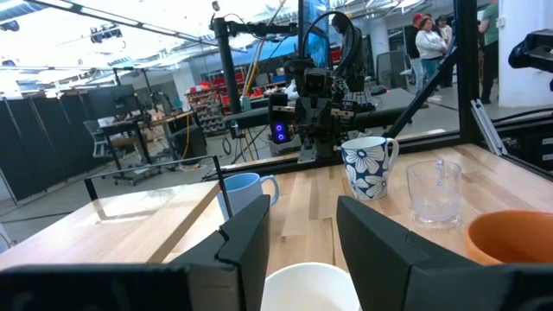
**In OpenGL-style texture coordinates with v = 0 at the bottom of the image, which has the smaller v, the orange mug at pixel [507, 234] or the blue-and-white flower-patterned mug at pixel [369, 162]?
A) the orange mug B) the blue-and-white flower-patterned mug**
A

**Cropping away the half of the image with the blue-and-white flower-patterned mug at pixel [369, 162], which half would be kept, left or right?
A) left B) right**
A

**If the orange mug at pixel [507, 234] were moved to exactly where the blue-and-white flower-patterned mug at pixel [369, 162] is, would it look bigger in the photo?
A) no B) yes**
A

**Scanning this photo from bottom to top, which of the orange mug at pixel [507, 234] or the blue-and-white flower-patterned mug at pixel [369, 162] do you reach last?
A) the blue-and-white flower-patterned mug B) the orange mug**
A

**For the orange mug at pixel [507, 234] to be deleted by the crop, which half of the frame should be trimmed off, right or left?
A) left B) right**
B

